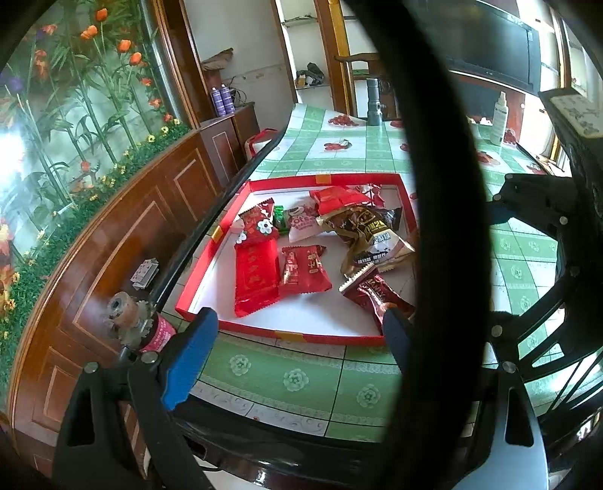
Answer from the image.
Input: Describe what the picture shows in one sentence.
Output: A wrist or gripper camera looks over a table with a patterned cover, where a shallow tray holds several wrapped packets, beside a wood-panelled partition with a floral glass panel.
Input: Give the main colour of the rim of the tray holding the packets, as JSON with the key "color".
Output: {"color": "red"}
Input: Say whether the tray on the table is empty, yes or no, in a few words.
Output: No, it isn't empty.
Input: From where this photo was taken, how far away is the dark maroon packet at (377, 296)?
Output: 206 mm
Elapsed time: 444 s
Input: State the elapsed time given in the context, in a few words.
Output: 444 s
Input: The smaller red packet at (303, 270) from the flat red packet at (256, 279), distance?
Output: 52 mm
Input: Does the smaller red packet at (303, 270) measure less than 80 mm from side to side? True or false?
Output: True
